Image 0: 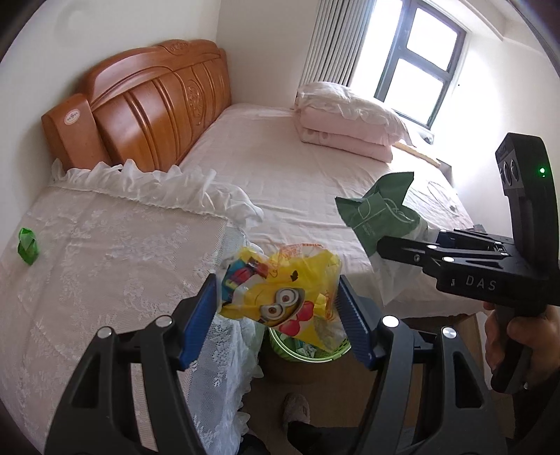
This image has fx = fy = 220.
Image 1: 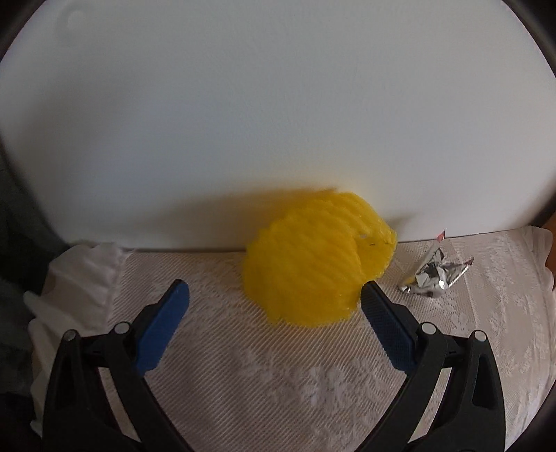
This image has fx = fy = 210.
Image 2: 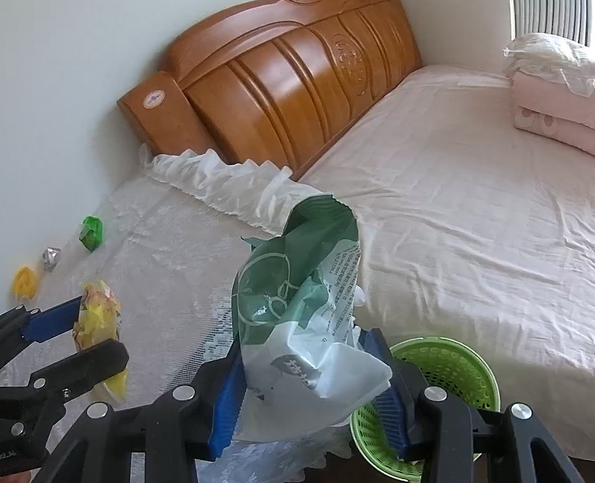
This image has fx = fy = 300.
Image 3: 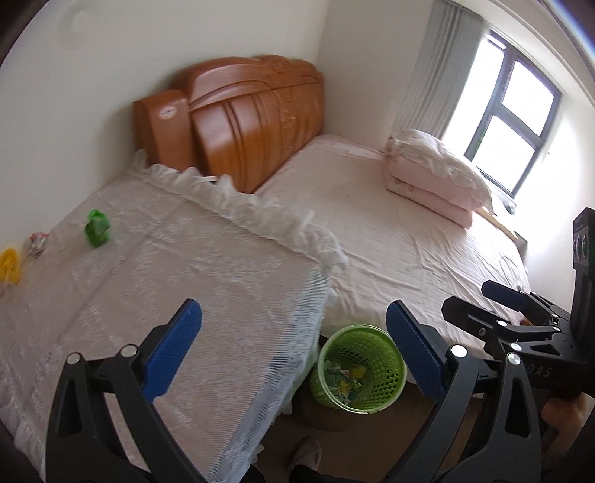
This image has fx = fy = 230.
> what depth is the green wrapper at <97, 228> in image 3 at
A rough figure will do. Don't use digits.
Thirty centimetres.
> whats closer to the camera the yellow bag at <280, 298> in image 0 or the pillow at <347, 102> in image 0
The yellow bag.
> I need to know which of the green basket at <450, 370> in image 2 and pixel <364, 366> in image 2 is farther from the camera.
The green basket at <450, 370> in image 2.
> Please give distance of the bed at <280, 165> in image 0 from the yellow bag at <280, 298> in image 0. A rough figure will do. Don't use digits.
Ninety-eight centimetres.
